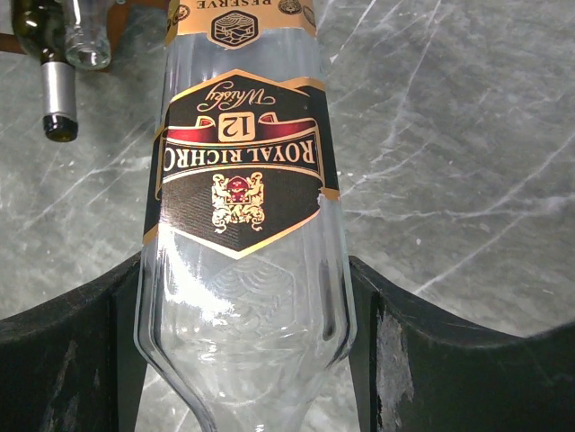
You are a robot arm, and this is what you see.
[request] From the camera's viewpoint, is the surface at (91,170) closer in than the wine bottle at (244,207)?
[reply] No
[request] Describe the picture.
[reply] A black gripper holds a clear whisky bottle with a black and gold label over a grey marbled surface, with two more bottles at the top left.
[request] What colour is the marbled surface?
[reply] Grey with white veins
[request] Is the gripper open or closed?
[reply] Closed around a bottle
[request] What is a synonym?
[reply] A synonym is a word that means the same or nearly the same as another word.
